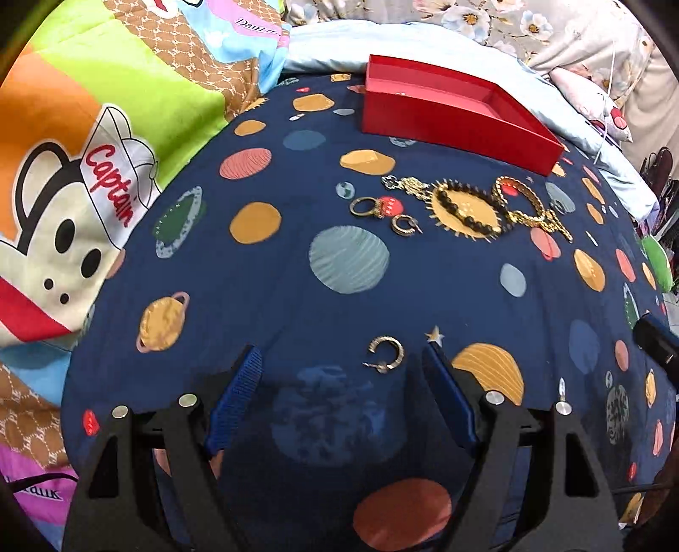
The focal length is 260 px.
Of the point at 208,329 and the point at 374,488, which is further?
the point at 208,329

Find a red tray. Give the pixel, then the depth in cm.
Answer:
(458, 123), 21.0 cm

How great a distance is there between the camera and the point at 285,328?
0.134m

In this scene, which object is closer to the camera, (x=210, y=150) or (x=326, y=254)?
(x=326, y=254)

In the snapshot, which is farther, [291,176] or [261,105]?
[261,105]

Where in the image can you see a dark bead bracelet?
(463, 208)

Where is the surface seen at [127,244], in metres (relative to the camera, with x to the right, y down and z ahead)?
(-0.176, -0.026, 0.163)

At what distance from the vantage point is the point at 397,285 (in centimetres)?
14.9

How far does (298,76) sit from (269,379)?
1.588ft

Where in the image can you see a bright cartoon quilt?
(106, 178)

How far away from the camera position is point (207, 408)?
0.067 meters

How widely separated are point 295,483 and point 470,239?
187mm

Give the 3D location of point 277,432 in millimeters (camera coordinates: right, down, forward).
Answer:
(-29, 73, 104)

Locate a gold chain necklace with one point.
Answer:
(526,208)

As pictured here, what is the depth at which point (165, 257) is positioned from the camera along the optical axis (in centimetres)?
15.5

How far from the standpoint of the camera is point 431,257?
0.527 feet

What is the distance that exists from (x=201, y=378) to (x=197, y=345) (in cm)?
1.9

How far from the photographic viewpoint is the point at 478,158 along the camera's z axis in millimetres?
231

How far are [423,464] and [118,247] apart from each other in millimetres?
272

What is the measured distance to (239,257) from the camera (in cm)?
15.6

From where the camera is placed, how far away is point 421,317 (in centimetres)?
14.0
